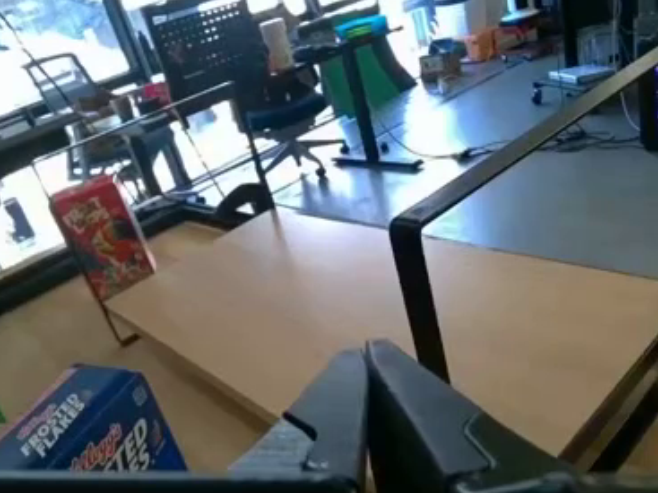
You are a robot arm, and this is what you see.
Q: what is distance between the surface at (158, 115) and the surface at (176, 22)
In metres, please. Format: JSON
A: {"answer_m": 0.37}
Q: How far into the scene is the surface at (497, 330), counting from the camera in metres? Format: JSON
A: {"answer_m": 0.32}
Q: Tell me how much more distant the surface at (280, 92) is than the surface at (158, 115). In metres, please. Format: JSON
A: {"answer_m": 1.46}
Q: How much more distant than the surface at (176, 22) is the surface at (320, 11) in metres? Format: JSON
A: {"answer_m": 2.41}
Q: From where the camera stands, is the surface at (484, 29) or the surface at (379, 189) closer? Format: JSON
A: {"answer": "surface at (379, 189)"}
